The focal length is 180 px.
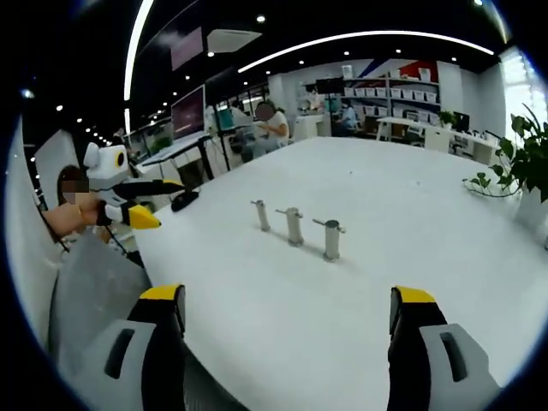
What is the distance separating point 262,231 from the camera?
14.06 inches

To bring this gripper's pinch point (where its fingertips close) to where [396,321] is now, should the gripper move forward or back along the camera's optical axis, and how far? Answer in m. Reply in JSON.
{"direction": "back", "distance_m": 0.061}

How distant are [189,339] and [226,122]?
2092mm

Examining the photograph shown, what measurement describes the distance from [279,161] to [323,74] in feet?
18.512

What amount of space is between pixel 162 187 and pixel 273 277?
25.9 cm

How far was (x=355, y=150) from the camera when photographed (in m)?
0.781

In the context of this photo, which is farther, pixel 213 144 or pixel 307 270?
pixel 213 144

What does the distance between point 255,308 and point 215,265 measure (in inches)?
4.59

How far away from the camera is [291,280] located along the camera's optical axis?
24.6cm

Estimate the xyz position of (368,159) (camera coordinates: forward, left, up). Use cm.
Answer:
(64.2, -33.8, 19.4)

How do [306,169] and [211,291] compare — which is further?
[306,169]

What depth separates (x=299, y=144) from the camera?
1.024 m

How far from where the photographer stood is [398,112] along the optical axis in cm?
364.4

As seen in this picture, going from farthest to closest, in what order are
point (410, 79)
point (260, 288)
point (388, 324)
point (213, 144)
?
point (410, 79) > point (213, 144) > point (260, 288) > point (388, 324)

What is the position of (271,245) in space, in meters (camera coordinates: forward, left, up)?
(0.319, 0.019, -0.065)

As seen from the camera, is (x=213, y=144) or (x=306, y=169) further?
(x=213, y=144)

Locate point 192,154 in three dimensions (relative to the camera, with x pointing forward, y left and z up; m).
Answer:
(1.916, 1.083, 0.651)

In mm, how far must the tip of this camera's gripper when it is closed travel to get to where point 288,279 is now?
129

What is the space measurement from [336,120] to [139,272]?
4.554 m

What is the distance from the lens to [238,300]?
0.224m

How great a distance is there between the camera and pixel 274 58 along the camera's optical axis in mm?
4397

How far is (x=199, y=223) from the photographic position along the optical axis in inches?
16.42

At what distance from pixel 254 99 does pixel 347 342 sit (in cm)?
695.2

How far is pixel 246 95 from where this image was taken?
551.0cm

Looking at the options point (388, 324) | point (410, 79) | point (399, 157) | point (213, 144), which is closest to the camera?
point (388, 324)

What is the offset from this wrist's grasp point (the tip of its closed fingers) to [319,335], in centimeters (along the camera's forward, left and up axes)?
(4.3, -3.8, -8.3)

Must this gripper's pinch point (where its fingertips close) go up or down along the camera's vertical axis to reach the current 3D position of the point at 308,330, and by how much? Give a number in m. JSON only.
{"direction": "down", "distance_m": 0.079}
